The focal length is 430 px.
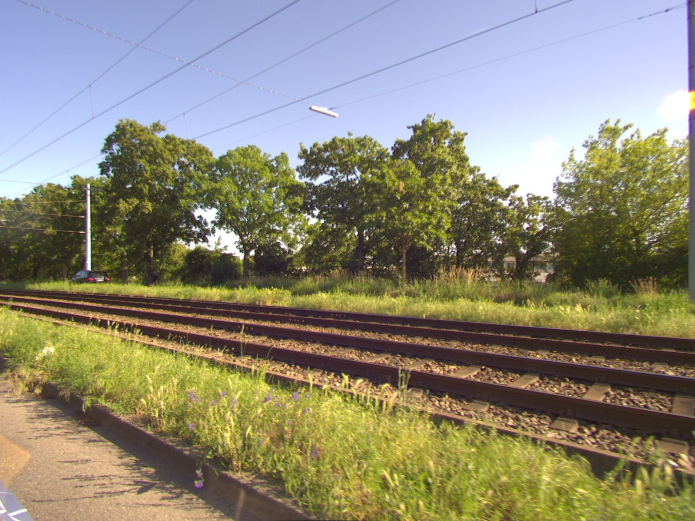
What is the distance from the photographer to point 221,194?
30594 millimetres

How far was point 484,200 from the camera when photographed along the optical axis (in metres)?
25.7

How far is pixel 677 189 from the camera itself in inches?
802

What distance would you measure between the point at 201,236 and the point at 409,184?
25727 millimetres

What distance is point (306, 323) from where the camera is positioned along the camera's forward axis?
32.1 ft

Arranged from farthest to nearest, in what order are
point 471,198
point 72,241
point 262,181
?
point 72,241
point 262,181
point 471,198

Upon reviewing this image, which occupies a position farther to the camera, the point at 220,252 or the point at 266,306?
the point at 220,252

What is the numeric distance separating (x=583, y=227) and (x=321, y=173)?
52.4 ft

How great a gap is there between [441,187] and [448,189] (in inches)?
129

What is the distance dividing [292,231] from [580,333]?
3507 centimetres

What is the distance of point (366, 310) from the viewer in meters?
11.7

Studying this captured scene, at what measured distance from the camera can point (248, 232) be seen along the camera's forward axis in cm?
3583

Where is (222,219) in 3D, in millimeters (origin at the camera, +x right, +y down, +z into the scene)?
(-11005, -3508, 37543)

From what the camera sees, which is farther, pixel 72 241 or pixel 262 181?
pixel 72 241

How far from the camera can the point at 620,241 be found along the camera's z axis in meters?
22.6

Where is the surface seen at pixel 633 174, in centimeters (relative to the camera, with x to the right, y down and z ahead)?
(1322, -389, 2082)

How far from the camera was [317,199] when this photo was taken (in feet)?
103

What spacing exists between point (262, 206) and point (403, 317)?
23.9m

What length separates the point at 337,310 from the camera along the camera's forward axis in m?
12.4

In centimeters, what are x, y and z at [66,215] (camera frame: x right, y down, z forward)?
(-3154, -491, 4703)

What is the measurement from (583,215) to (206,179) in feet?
81.6

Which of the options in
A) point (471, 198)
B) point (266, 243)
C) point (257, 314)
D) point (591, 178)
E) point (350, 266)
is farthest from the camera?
point (266, 243)

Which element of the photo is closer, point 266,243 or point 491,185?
point 491,185
